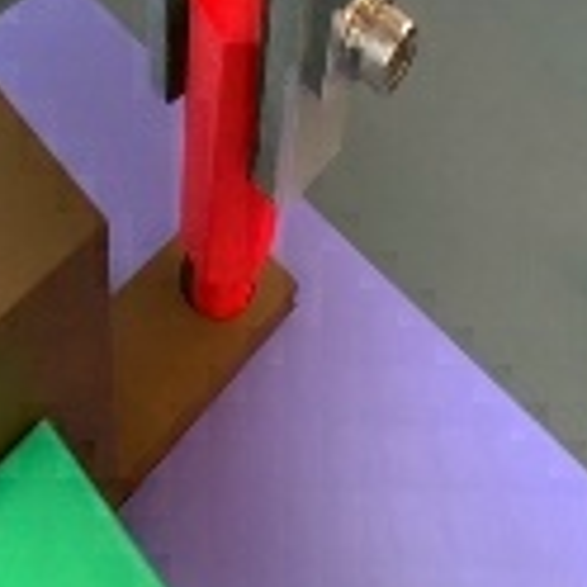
Distance of pixel 92,262 from the lens (centimetres)? Reply in plain English.
10.9 cm, roughly.

From where the camera stands, is pixel 172,40 or pixel 106,300 closer? Reply in plain English.
The closer one is pixel 106,300.

Find the depth of pixel 262,575. [centimetres] Reply in plain English.
The camera is 16.6 cm from pixel 262,575.

